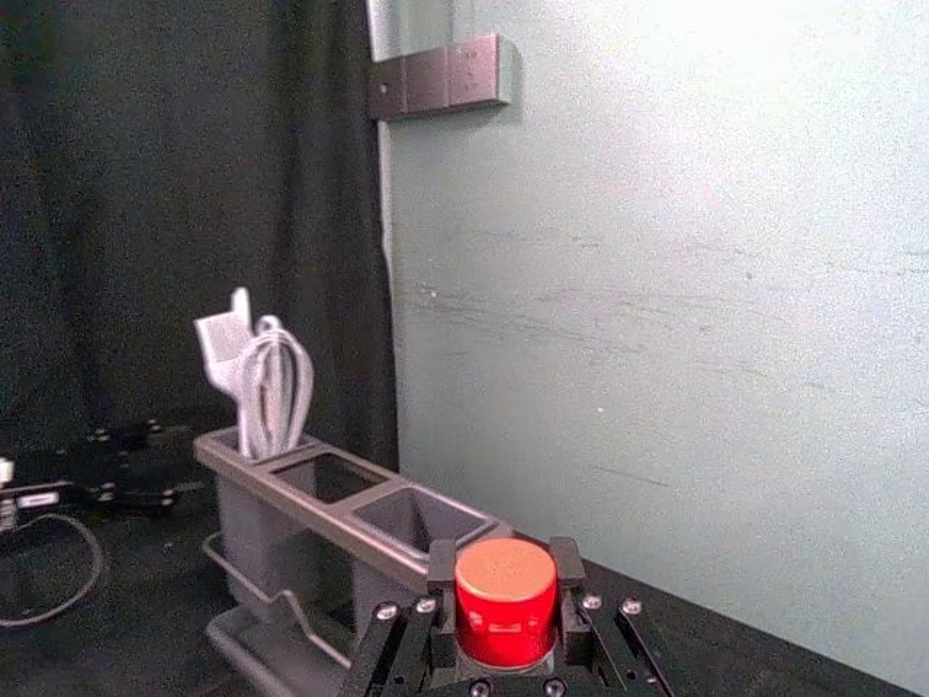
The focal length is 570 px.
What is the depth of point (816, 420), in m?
0.653
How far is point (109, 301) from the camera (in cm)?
81.2
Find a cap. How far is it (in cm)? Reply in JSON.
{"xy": [507, 598], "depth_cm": 13.3}
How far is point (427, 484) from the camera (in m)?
1.070
